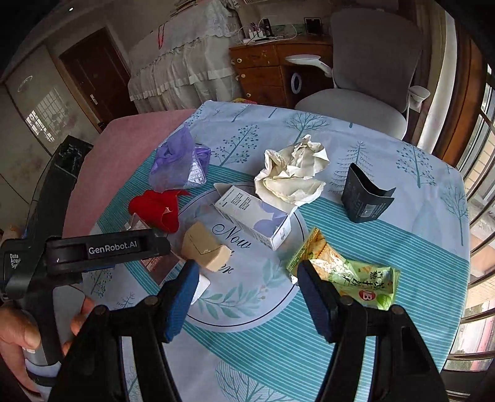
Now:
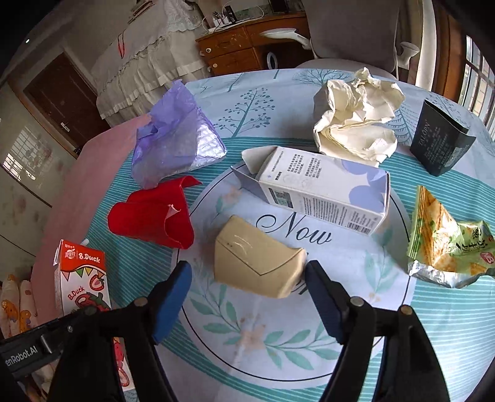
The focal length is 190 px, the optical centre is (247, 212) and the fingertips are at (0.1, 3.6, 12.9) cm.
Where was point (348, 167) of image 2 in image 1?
[264, 207]
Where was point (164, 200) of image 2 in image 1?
[165, 202]
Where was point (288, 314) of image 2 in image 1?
[214, 281]
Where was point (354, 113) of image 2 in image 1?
[283, 171]
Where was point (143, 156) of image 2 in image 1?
[157, 170]
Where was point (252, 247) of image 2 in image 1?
[200, 239]
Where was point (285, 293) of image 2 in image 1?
[210, 267]
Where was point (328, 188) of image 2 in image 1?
[246, 217]
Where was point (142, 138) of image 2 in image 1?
[159, 158]
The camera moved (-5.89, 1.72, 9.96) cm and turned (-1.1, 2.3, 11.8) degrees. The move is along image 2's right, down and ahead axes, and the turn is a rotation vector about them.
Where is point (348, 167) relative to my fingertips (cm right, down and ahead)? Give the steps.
Same point in image 1: (264, 207)
Lens distortion: too large to triangulate
Depth by eye ≈ 11.1 cm
Right of the camera ≈ 6.7 cm
Down from the camera ≈ -3.0 cm
Offset = (right, down, depth) - fingertips = (6.7, -3.0, 11.1) - (0.1, 3.6, 12.9) = (6.6, -6.6, -1.8) cm
Between the fingers? no
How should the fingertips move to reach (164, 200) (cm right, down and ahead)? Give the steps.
Same point in image 1: (165, 202)
Lens distortion: too large to triangulate
Depth by eye ≈ 15.0 cm
Right of the camera ≈ -7.1 cm
Down from the camera ≈ -1.1 cm
Offset = (right, down, depth) - fingertips = (-7.1, -1.1, 15.0) - (0.1, 3.6, 12.9) = (-7.2, -4.7, 2.1) cm
Between the fingers? no
